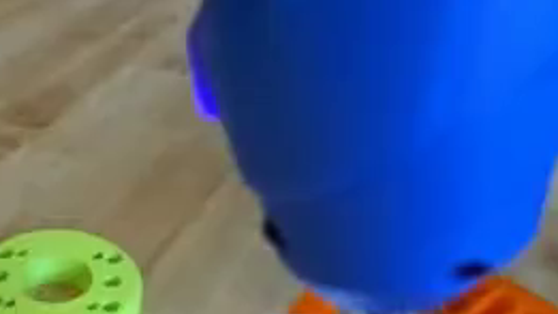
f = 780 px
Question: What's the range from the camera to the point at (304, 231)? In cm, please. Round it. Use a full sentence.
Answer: From the lens, the point at (304, 231) is about 12 cm away.

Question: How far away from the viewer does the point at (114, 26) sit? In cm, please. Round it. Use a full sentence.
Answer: The point at (114, 26) sits 73 cm from the camera.

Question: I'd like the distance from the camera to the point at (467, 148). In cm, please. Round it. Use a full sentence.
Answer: From where the picture was taken, the point at (467, 148) is about 10 cm away.

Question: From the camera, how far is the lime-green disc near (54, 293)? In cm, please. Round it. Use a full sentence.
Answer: The lime-green disc near (54, 293) appears at a camera distance of 40 cm.

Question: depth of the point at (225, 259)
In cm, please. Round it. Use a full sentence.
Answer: The point at (225, 259) has a depth from the camera of 46 cm.

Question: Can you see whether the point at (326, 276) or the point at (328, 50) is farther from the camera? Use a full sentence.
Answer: Between the point at (328, 50) and the point at (326, 276), the one that lies farther from the camera is the point at (326, 276).

